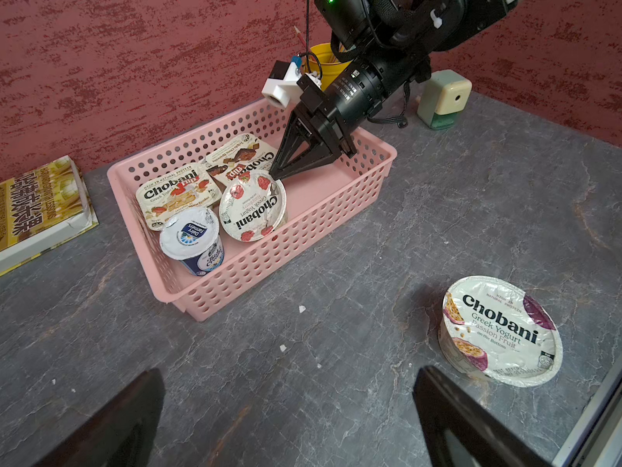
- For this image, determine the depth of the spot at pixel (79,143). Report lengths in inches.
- 18.4in or so.
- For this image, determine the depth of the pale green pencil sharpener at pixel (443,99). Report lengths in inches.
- 19.2in or so.
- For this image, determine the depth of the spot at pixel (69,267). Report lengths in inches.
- 14.1in or so.
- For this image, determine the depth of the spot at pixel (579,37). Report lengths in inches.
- 20.2in or so.
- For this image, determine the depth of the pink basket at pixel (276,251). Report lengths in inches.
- 12.6in or so.
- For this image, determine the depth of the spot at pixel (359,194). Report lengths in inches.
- 14.8in or so.
